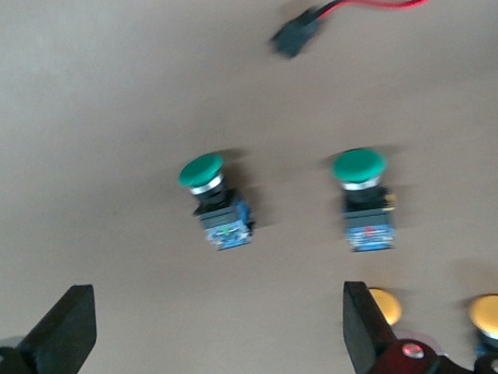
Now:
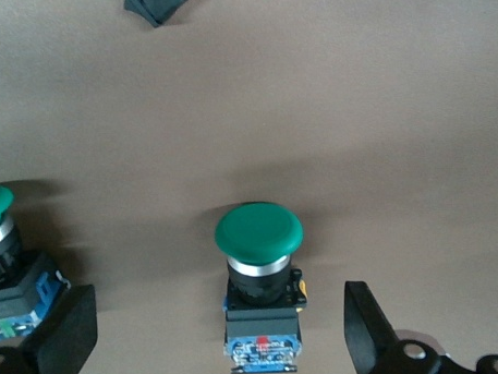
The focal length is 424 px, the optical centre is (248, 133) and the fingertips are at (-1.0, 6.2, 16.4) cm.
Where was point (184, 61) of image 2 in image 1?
[308, 74]
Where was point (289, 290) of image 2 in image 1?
[382, 198]
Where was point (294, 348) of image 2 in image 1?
[390, 233]
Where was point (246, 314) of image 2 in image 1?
[356, 214]
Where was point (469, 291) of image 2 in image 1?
out of view
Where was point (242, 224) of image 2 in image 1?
[348, 161]
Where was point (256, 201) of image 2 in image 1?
[356, 148]
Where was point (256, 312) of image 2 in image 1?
[361, 212]
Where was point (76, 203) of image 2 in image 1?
[253, 160]
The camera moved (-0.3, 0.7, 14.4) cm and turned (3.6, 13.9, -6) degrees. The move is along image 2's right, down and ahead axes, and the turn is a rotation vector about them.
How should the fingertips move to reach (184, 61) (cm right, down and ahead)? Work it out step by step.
In image 1: (308, 74)
Lens distortion: small
Without the rotation = (308, 74) rotated by (-3.6, -13.9, 6) degrees = (209, 102)
Parallax in y = 102 − 61 = 41 px
Pixels from centre = 102 − 133 = -31 px
Depth = (focal length × move down − pixels from centre × move ahead) ÷ parallax = (424 × 0.7 − (-31) × 14.4) ÷ 41 = (296.8 − (-446.4)) ÷ 41 = 743.2 ÷ 41 = 18.1 cm
Right of the camera = (x − centre x) × depth ÷ focal length = (184 − 248) × 18.1 ÷ 424 = -2.7 cm
Down from the camera = (y − centre y) × depth ÷ focal length = (61 − 133) × 18.1 ÷ 424 = -3.1 cm
Offset = (right, down, depth) − fingertips = (-2.7, -3.1, 18.1) − (-1.0, 6.2, 16.4) = (-1.7, -9.3, 1.7) cm
If I closed now, would that point be between the fingertips? no
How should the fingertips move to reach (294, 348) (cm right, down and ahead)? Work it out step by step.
In image 1: (390, 233)
Lens distortion: small
Without the rotation = (390, 233) rotated by (-3.6, -13.9, 6) degrees = (272, 265)
Parallax in y = 265 − 348 = -83 px
Pixels from centre = 265 − 133 = 132 px
Depth = (focal length × move down − pixels from centre × move ahead) ÷ parallax = (424 × 0.7 − 132 × 14.4) ÷ (-83) = (296.8 − 1900.8) ÷ (-83) = -1604 ÷ (-83) = 19.3 cm
Right of the camera = (x − centre x) × depth ÷ focal length = (294 − 248) × 19.3 ÷ 424 = 2.1 cm
Down from the camera = (y − centre y) × depth ÷ focal length = (348 − 133) × 19.3 ÷ 424 = 9.8 cm
Offset = (right, down, depth) − fingertips = (2.1, 9.8, 19.3) − (-1.0, 6.2, 16.4) = (3.1, 3.6, 2.9) cm
If I closed now, would that point be between the fingertips? no
